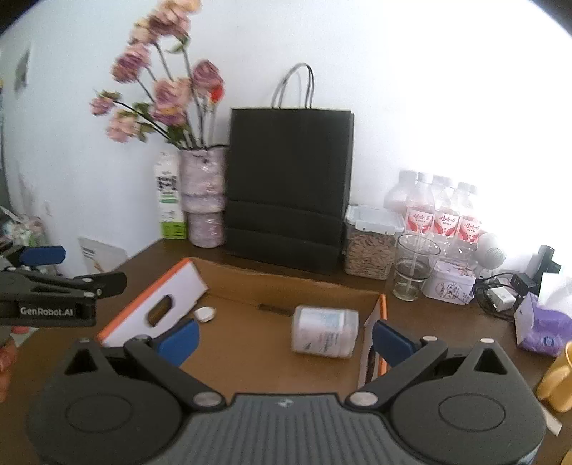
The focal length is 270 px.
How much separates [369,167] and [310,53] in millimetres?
296

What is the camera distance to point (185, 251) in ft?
2.03

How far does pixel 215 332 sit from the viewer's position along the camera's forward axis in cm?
38.7

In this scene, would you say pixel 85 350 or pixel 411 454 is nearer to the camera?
pixel 411 454

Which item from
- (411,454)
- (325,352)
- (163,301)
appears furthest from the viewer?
(163,301)

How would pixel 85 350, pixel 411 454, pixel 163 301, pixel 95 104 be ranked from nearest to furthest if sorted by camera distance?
pixel 411 454 < pixel 85 350 < pixel 163 301 < pixel 95 104

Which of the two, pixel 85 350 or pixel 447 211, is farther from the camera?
pixel 447 211

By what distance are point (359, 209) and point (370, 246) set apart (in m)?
0.09

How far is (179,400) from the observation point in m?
0.06

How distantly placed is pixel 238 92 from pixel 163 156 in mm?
252

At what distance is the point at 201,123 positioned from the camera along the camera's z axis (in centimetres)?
47.2

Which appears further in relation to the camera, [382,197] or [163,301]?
[382,197]

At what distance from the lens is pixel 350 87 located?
1.543 feet

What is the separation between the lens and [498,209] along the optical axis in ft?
1.51

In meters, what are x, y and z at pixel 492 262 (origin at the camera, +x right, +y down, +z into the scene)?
(0.458, 0.008, 0.462)

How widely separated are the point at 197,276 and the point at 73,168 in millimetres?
1006

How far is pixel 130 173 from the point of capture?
30.09 inches

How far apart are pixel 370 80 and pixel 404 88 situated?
7.2 cm

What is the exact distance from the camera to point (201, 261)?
1.451 ft

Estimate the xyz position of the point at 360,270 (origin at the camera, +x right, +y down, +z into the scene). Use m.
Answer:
(0.154, 0.026, 0.537)

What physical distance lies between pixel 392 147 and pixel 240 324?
0.46 m

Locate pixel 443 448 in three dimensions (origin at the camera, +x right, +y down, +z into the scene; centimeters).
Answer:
(3.1, 3.7, 3.5)

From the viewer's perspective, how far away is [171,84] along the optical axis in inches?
14.76
